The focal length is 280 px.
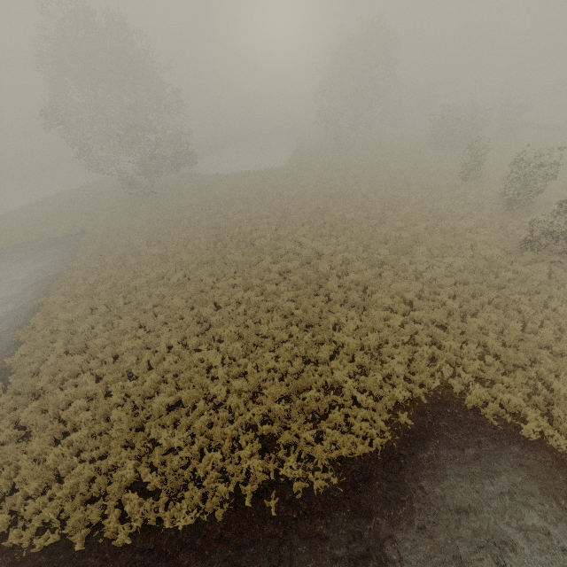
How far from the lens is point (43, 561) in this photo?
7.30m

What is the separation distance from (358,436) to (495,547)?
143 inches

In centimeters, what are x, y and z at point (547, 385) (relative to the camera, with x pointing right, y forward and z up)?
(859, 921, -332)

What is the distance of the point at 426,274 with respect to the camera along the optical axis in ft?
46.9

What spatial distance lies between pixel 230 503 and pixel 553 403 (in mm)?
10076

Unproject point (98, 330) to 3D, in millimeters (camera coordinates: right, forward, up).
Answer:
(-9249, 14195, -2373)

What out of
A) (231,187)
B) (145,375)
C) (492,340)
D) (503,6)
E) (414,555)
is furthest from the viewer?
(503,6)

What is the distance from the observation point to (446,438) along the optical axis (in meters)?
8.37

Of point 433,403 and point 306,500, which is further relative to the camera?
point 433,403

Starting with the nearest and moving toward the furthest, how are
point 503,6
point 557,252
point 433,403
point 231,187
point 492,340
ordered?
1. point 433,403
2. point 492,340
3. point 557,252
4. point 231,187
5. point 503,6

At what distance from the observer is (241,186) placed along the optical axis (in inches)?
1286

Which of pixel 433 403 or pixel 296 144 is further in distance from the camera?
pixel 296 144

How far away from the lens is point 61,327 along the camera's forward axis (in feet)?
48.1

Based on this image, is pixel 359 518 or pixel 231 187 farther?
pixel 231 187

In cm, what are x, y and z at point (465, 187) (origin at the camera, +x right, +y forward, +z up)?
(1472, 2292, 777)

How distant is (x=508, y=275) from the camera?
532 inches

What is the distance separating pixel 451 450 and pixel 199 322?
37.2 feet

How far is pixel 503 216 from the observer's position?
17875mm

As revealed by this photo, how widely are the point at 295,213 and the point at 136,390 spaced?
18040 millimetres

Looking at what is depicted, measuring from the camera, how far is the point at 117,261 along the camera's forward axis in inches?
819

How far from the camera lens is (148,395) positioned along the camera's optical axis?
1063cm
